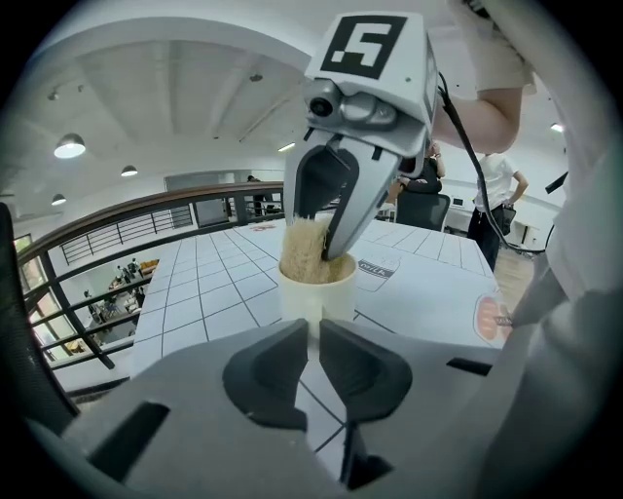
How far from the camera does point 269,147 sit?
18.431ft

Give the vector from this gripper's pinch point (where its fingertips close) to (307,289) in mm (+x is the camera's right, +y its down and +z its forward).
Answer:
(-12, -18, 8)

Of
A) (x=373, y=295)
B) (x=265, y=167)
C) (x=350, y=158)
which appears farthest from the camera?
(x=265, y=167)

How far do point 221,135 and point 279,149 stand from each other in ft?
8.48

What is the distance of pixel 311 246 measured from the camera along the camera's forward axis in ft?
0.37

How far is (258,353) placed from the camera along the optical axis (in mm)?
61

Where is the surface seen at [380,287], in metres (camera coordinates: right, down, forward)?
(0.122, 0.073, 0.246)

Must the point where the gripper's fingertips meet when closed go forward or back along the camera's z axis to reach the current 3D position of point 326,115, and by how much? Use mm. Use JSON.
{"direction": "back", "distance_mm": 19}

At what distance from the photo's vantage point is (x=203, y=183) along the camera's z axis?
187.00 inches

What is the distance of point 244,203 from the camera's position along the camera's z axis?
837 millimetres

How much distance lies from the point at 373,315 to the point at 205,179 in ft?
22.44

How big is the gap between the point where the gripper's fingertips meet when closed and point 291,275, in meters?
0.04

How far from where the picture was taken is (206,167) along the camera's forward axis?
14.704ft

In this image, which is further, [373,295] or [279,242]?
[279,242]

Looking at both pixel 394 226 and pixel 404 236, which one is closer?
pixel 404 236

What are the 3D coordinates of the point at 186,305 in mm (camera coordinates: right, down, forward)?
(-214, 99, 195)

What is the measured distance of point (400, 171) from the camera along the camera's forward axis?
4.63 inches

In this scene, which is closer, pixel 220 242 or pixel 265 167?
pixel 220 242

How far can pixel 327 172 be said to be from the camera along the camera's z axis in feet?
0.48

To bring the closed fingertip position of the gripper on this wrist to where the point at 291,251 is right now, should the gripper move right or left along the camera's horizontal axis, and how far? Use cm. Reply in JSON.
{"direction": "left", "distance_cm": 2.5}

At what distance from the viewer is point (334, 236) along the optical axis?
0.387ft

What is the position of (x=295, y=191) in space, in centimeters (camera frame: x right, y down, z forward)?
(-1.6, -5.3, 13.4)

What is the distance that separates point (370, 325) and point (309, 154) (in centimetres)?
21.1

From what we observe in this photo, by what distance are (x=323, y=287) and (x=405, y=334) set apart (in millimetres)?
138

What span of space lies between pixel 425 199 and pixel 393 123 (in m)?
1.42

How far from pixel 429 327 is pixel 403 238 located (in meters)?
0.42

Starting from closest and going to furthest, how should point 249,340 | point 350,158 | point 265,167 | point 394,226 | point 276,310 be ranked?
point 249,340 → point 350,158 → point 276,310 → point 394,226 → point 265,167
